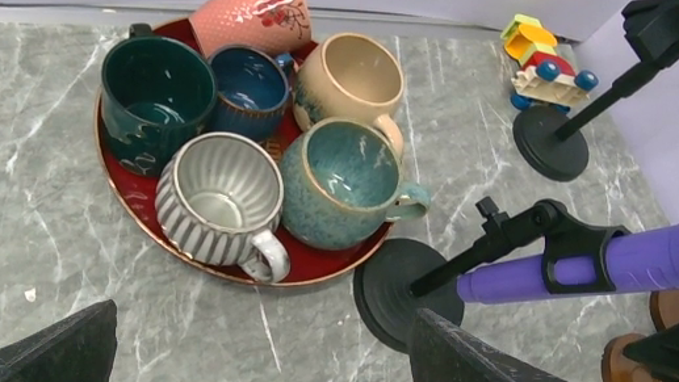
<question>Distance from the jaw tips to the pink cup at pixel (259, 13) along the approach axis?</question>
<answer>387 millimetres</answer>
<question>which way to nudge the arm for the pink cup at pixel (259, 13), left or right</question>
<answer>Left</answer>
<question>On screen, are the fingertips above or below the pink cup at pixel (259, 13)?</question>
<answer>Below</answer>
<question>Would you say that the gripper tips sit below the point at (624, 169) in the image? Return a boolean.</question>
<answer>True</answer>
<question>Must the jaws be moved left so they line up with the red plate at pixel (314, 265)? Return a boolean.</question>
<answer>False</answer>
